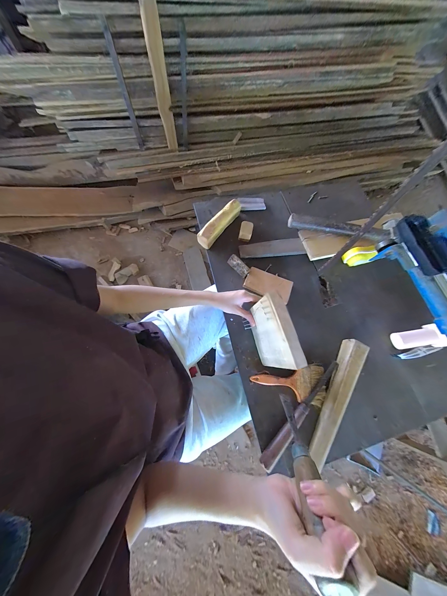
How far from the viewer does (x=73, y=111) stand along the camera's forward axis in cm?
110.0

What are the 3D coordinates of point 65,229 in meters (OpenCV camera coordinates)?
(-1.152, -0.496, 1.374)

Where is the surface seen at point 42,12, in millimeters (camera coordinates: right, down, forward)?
(-814, -1286, 850)

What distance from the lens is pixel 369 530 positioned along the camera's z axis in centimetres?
104.3

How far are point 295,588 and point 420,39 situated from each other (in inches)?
124.87

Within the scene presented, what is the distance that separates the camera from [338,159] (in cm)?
140.4

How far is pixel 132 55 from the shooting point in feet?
3.27

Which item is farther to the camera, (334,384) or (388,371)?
(388,371)

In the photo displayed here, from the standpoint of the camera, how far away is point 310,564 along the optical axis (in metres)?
0.16

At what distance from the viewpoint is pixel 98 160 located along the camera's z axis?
1.28 m

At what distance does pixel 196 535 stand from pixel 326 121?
2.54 meters

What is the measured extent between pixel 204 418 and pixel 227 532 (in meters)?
1.02

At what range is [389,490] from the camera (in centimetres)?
110.0

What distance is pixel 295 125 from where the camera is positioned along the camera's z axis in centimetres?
124.6

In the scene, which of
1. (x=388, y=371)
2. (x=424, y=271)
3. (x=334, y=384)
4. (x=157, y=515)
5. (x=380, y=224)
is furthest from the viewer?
(x=380, y=224)

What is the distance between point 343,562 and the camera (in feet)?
0.50

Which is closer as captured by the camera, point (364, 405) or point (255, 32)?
point (364, 405)

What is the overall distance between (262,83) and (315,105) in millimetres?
355

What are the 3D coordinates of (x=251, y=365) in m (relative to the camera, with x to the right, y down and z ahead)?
(0.074, 0.174, 0.487)

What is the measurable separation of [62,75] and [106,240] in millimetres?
860

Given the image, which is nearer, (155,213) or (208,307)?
(208,307)

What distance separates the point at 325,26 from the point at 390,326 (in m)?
1.66

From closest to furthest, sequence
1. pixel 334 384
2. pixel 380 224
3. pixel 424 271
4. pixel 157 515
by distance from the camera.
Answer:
pixel 157 515, pixel 424 271, pixel 334 384, pixel 380 224
